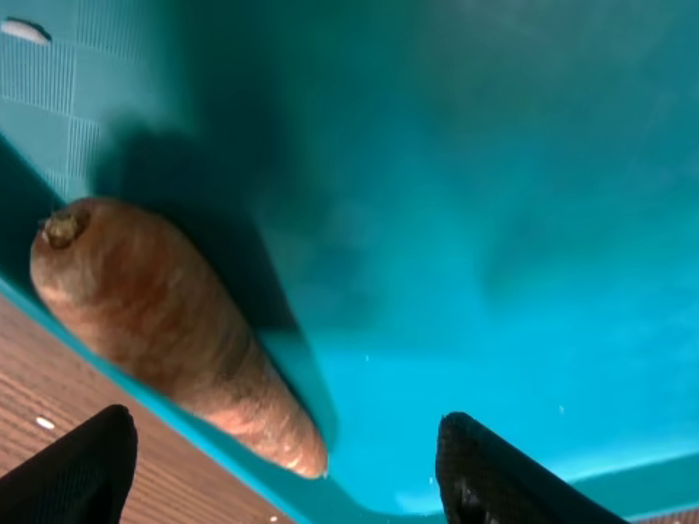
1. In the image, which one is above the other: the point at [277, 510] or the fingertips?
The fingertips
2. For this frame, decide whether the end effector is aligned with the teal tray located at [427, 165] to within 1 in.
No
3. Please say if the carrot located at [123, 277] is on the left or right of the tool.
left
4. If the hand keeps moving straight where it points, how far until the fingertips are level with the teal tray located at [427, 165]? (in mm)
21
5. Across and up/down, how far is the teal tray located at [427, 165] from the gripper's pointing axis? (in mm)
right: 28 / up: 49
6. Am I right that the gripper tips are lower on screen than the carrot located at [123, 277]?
Yes
